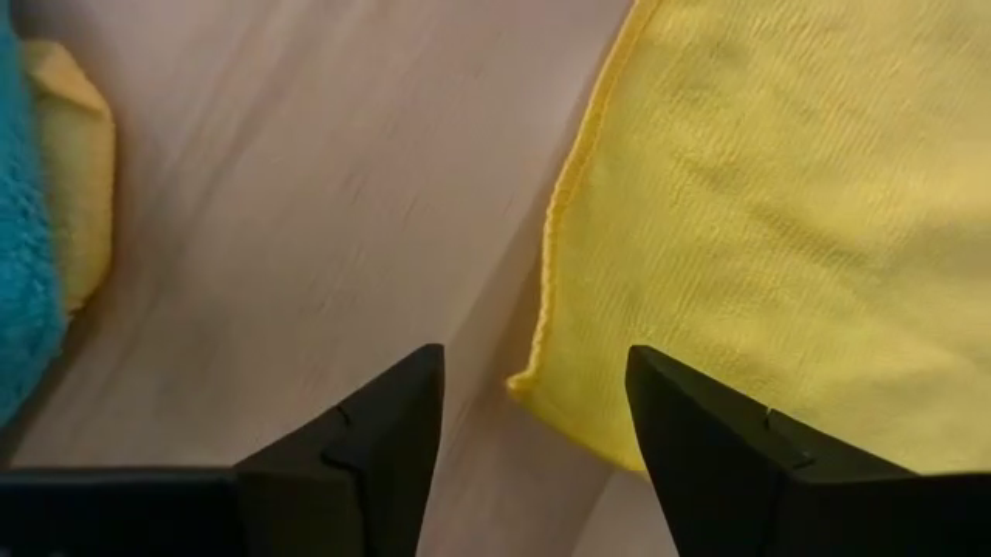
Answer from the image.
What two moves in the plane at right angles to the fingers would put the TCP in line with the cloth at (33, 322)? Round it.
Shift it 10 centimeters left and 2 centimeters up.
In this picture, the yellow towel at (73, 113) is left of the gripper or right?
Left, no doubt.
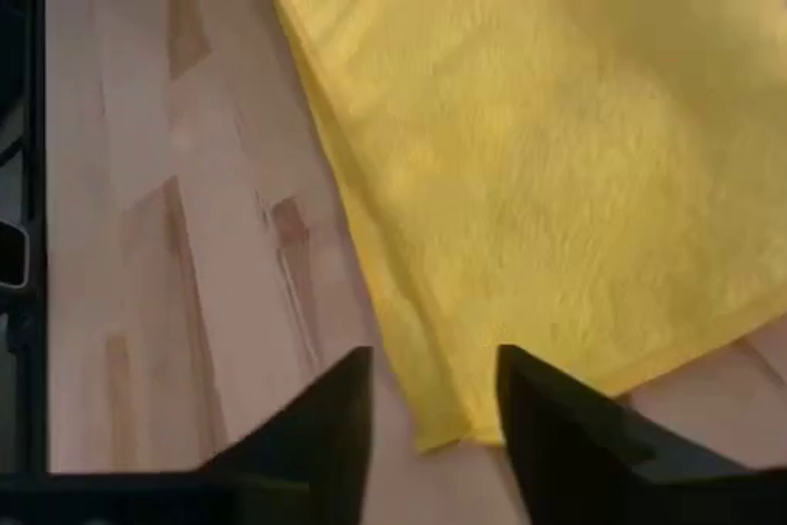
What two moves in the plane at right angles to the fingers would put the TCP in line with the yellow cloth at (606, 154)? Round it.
Shift it 6 centimeters right and 4 centimeters up.
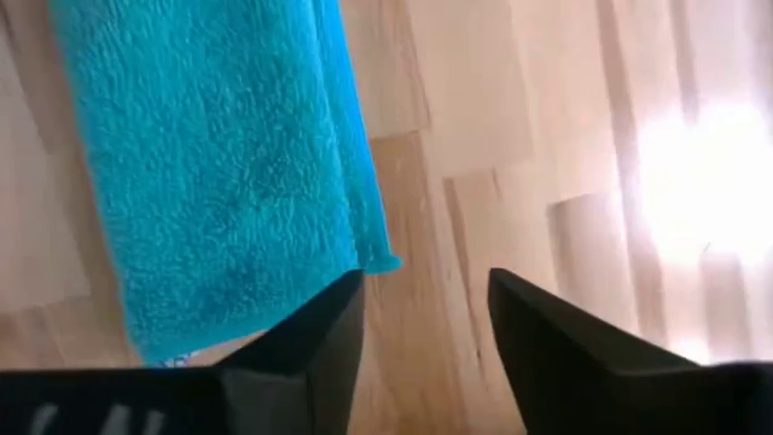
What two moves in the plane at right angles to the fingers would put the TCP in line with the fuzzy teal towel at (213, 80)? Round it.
Shift it 7 centimeters left and 5 centimeters up.
